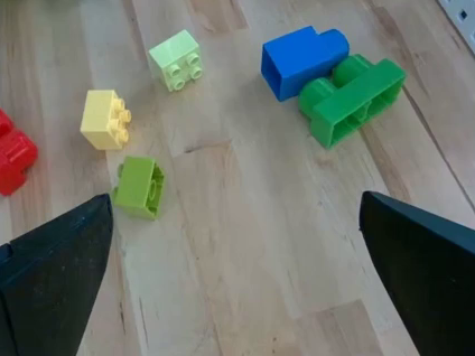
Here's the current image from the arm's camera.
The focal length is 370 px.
teleop check: sideways distance from claw to the blue brick at (304, 54) in mm? Number only. Count left as positive.
-52

Which of these is nearer to the robot's fingertips: the yellow brick at (106, 115) or the green brick at (141, 178)?
green brick

How deep is the blue brick at (304, 54) relative to the fingertips, in the gripper's pointing direction in mm? Number only.
161

